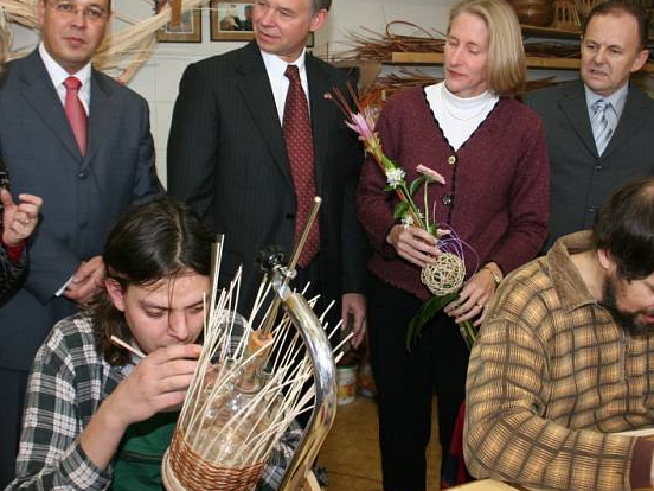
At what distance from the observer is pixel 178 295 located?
160cm

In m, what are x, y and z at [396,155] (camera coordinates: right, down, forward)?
(0.22, -0.29, 2.80)

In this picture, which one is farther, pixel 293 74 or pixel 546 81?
pixel 546 81

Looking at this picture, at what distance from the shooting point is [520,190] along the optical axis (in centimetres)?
276

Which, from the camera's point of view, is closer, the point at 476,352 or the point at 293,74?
the point at 476,352

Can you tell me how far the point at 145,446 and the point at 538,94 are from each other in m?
2.07

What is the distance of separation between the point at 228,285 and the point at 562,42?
3903mm

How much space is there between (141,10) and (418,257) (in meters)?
2.15

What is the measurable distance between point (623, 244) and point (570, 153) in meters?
1.36

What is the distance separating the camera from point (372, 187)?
282 centimetres

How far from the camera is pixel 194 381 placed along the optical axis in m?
1.30

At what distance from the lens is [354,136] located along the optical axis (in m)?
2.92

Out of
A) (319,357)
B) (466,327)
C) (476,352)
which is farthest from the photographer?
(466,327)

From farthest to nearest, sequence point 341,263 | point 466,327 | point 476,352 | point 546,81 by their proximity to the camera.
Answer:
point 546,81 → point 341,263 → point 466,327 → point 476,352

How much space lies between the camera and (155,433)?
1.66 m

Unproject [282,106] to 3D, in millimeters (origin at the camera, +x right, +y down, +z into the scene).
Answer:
(-142, -446, 2761)

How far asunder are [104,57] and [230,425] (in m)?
2.83

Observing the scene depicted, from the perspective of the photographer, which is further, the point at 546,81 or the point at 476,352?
the point at 546,81

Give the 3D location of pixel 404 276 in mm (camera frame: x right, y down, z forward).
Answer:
(245, 99, 2724)

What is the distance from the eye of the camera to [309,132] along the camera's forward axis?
2.77 meters

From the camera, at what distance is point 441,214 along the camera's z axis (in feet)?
8.82

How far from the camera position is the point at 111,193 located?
2.65 m

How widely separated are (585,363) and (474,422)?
1.11ft
